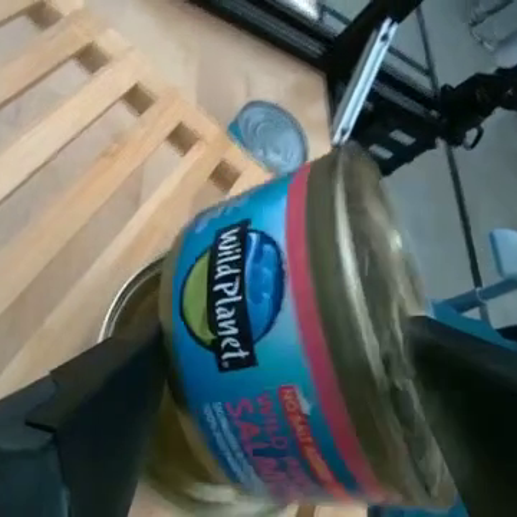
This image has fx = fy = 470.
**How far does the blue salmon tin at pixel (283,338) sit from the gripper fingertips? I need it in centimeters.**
2.4

